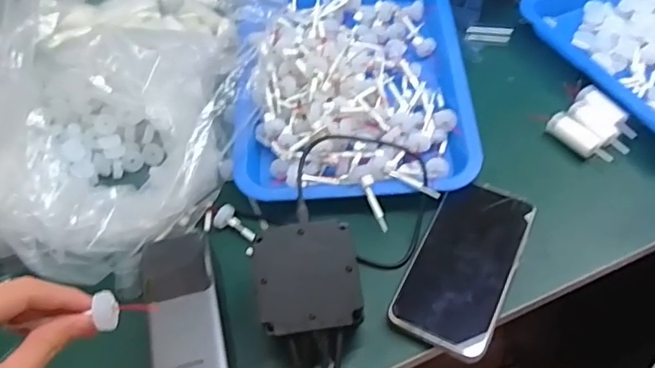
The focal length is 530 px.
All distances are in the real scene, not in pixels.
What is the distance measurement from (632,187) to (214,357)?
40.9cm

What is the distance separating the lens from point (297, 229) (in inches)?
15.45

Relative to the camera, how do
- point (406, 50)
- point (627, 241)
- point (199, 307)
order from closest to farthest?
point (199, 307) → point (627, 241) → point (406, 50)

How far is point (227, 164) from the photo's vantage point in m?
0.502

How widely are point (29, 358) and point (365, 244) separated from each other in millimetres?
269

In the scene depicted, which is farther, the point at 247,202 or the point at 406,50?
the point at 406,50

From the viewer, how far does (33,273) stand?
399 mm

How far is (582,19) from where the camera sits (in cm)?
62.7

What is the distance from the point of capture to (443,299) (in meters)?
0.413

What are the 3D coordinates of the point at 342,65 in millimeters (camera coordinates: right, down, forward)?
(14, -113, 517)

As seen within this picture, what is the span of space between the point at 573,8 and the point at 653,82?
13.7cm

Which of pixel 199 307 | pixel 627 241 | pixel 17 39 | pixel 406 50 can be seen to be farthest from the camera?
pixel 406 50

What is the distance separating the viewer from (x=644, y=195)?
1.662 feet

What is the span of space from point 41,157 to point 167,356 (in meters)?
0.205

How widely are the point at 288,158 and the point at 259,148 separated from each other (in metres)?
0.046

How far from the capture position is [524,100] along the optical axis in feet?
1.827

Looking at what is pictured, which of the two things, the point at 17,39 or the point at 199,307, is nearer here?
the point at 199,307

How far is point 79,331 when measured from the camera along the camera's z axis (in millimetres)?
284

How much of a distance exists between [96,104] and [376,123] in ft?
0.927

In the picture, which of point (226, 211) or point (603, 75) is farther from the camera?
point (603, 75)

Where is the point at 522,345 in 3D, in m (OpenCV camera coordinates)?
(0.267, 0.221, 0.731)

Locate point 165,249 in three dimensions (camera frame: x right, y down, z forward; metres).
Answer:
(-0.131, 0.053, 0.423)

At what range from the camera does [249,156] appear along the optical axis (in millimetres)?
504
